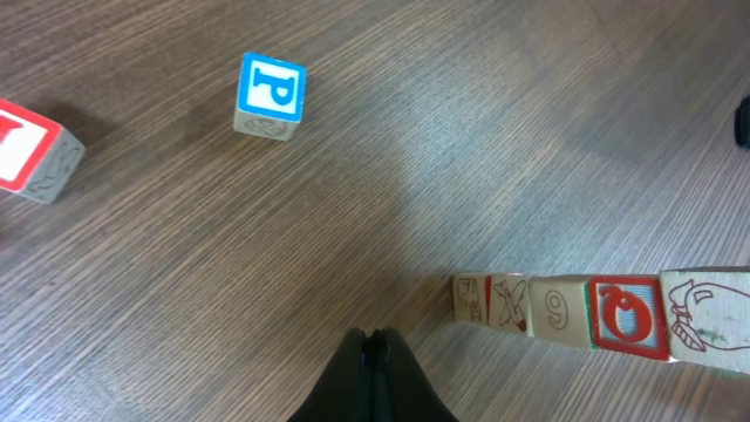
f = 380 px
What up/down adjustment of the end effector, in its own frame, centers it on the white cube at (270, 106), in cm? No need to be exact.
Up: 4cm.

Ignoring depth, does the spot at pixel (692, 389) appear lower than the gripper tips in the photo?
Yes.

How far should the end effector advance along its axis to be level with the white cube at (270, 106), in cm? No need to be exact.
Approximately 11cm.

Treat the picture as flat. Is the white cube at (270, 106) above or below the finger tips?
Above.

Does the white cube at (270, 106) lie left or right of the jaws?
Left.

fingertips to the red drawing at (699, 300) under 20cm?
Yes.

